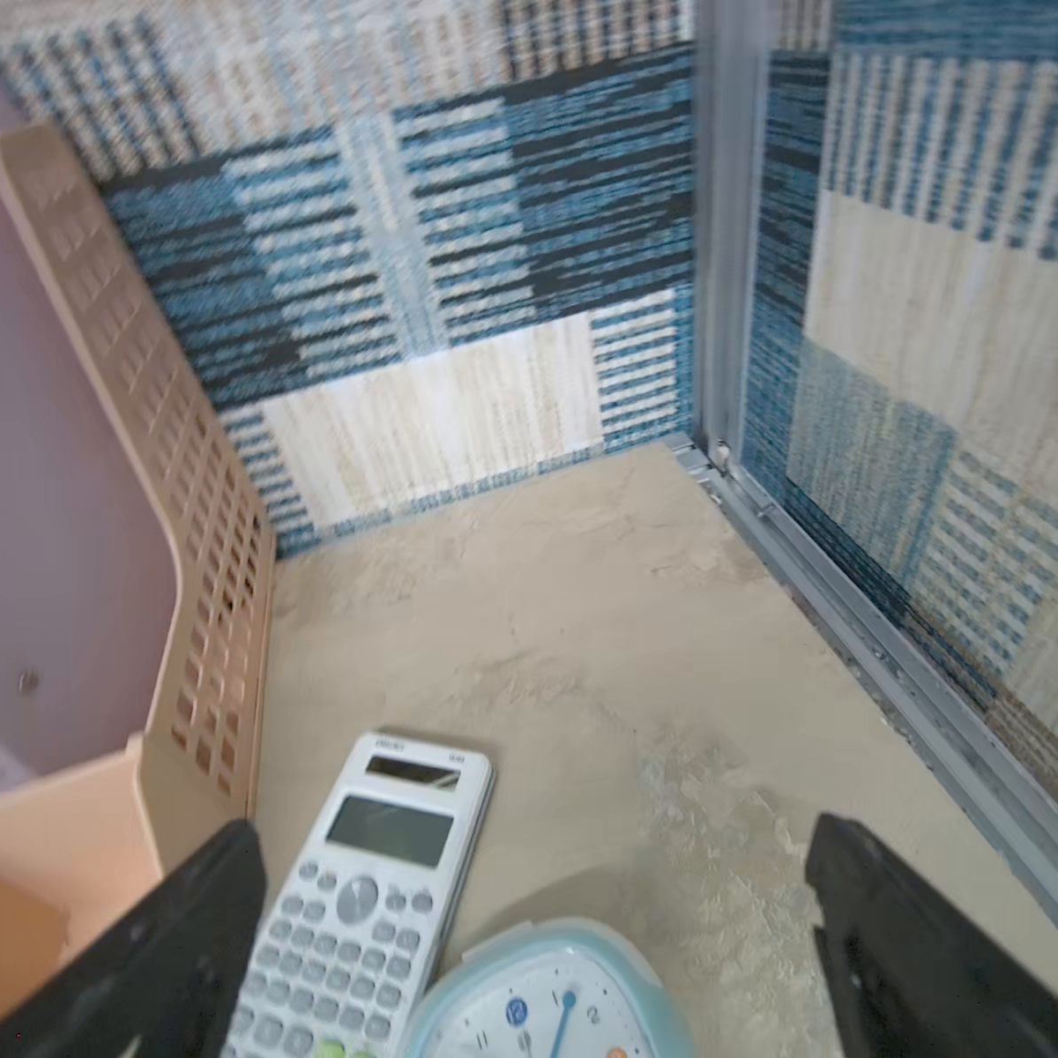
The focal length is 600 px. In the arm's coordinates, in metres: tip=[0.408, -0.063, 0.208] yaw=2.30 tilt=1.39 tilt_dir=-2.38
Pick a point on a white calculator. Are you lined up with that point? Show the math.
White calculator: at (368, 902)
Going straight down, the gripper lands: below the image
Offset right in the image ≈ -0.110 m
Offset up in the image ≈ 0.069 m
Image right, in the arm's axes = (cos(yaw), sin(yaw)) = (cos(2.30), sin(2.30)) = (-0.666, 0.746)
Image up, in the arm's axes = (-sin(yaw), cos(yaw)) = (-0.746, -0.666)
Move = offset right * image right + offset up * image up = -0.110 * (-0.666, 0.746) + 0.069 * (-0.746, -0.666) = (0.022, -0.128) m
Target = tip + move = (0.408, -0.063) + (0.022, -0.128) = (0.430, -0.191) m
Length of the move = sqrt(0.022^2 + (-0.128)^2) = 0.130 m
Lined up (within 0.02 m)? 0.130 >= 0.02, so no
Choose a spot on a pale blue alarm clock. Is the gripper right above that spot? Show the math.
Pale blue alarm clock: at (553, 1003)
Going straight down, the gripper lands: below the image
Offset right in the image ≈ -0.026 m
Offset up in the image ≈ 0.028 m
Image right, in the arm's axes = (cos(yaw), sin(yaw)) = (cos(2.30), sin(2.30)) = (-0.666, 0.746)
Image up, in the arm's axes = (-sin(yaw), cos(yaw)) = (-0.746, -0.666)
Move = offset right * image right + offset up * image up = -0.026 * (-0.666, 0.746) + 0.028 * (-0.746, -0.666) = (-0.004, -0.038) m
Target = tip + move = (0.408, -0.063) + (-0.004, -0.038) = (0.404, -0.101) m
Length of the move = sqrt((-0.004)^2 + (-0.038)^2) = 0.038 m
Lined up (within 0.02 m)? 0.038 >= 0.02, so no
